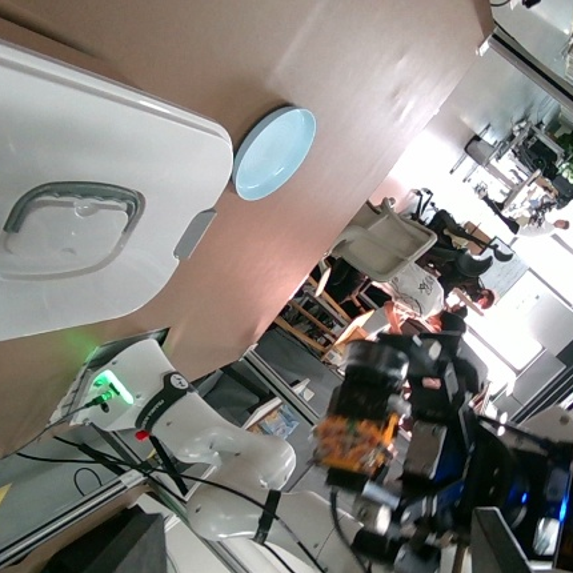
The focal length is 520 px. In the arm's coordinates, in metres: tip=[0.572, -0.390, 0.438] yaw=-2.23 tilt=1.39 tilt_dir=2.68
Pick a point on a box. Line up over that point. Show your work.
Box: pixel (4, 120)
Spot straight below the gripper: left of the picture
Gap right in the picture ≈ 0.019 m
Gap up in the picture ≈ -0.098 m
Picture right, in the arm's axes = (cos(yaw), sin(yaw)) = (cos(-2.23), sin(-2.23)) = (-0.612, -0.790)
Picture up, in the arm's axes = (-sin(yaw), cos(yaw)) = (0.790, -0.612)
Move = gap right × picture right + gap up × picture up = 0.019 × (-0.612, -0.790) + (-0.098) × (0.790, -0.612) = (-0.089, 0.045) m
Target = tip + move = (0.572, -0.390) + (-0.089, 0.045) = (0.483, -0.345) m
Distance to move = √((-0.089)² + 0.045²) = 0.100 m
Lined up before moving (within 0.02 m)? 0.100 ≥ 0.02, so no
